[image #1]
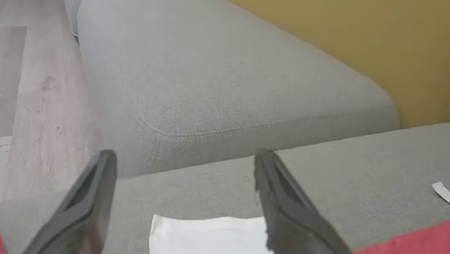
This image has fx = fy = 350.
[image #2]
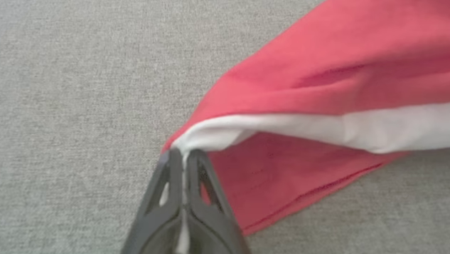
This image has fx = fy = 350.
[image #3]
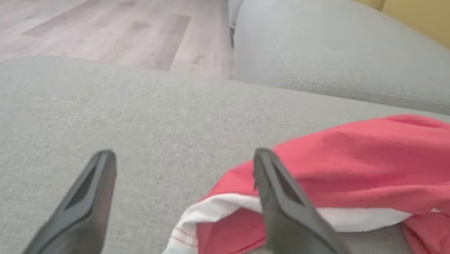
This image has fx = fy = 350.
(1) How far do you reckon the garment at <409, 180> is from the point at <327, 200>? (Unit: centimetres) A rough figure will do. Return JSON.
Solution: {"answer_cm": 5}
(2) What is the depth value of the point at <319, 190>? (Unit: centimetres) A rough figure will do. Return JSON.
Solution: {"answer_cm": 23}
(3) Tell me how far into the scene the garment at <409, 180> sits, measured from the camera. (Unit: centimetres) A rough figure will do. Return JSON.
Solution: {"answer_cm": 24}
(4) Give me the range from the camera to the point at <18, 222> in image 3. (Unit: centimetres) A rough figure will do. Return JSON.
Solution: {"answer_cm": 20}
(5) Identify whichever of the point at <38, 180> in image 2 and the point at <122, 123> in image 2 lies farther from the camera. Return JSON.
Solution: {"answer": "point at <122, 123> in image 2"}
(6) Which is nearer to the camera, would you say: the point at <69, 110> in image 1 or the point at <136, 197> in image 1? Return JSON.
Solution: {"answer": "point at <136, 197> in image 1"}
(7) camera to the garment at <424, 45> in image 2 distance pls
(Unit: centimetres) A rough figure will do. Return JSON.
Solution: {"answer_cm": 13}
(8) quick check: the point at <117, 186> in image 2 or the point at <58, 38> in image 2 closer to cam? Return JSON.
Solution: {"answer": "point at <117, 186> in image 2"}
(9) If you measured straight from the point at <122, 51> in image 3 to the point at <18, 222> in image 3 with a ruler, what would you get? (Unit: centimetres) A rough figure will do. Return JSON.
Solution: {"answer_cm": 145}
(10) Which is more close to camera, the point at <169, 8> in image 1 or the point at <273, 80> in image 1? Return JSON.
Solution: {"answer": "point at <273, 80> in image 1"}
